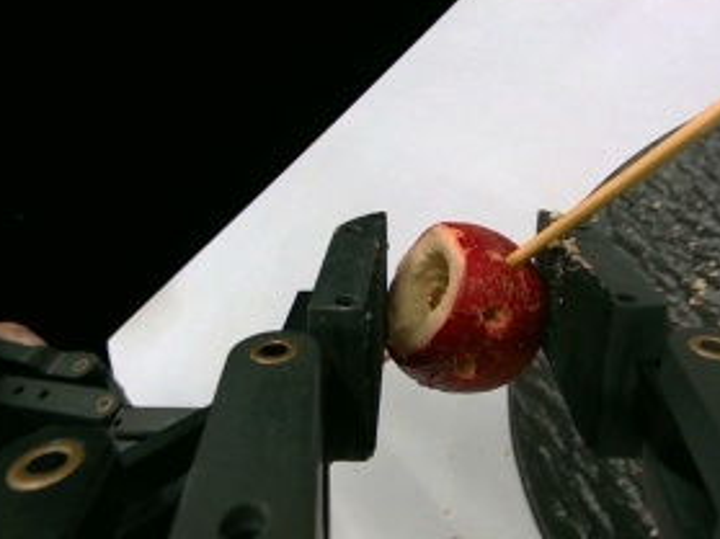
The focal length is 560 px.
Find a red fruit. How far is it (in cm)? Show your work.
Position in the image: (465, 300)
Opposite edges: (464, 391), (471, 226)
Size in pixels = sqrt((471 - 464)**2 + (391 - 226)**2) = 165 px
Physical size ~ 2.7 cm
Depth = focal length * physical size / size in pixels = 560 * 2.7 / 165 = 9.2 cm
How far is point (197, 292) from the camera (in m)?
0.427
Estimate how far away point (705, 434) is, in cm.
5.8
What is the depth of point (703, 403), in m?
0.060
